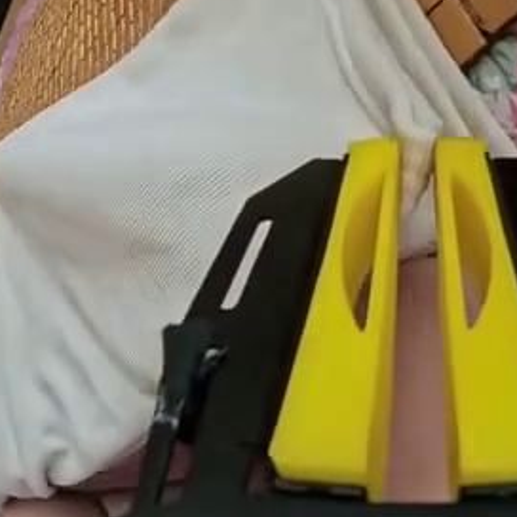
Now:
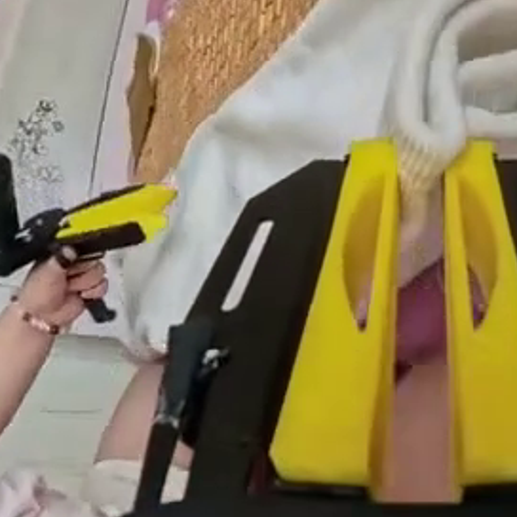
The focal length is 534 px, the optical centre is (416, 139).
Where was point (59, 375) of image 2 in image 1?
out of view
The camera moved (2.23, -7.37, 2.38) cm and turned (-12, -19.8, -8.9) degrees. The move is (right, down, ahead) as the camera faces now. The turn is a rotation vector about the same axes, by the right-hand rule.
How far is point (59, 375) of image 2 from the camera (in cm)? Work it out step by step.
Match in image 1: out of view, so can't triangulate
Depth by eye: about 140.7 cm
